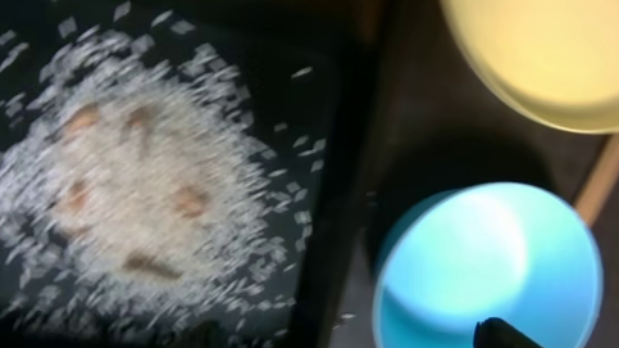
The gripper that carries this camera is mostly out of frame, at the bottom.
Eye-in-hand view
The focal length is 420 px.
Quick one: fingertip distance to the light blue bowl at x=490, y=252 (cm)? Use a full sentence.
The light blue bowl at x=490, y=252 is located 17.3 centimeters from the end effector's fingertips.
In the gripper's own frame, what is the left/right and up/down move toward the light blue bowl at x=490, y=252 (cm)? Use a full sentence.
To center the light blue bowl at x=490, y=252 on the tool axis, the gripper moves 8.4 centimeters to the right and 6.8 centimeters down.
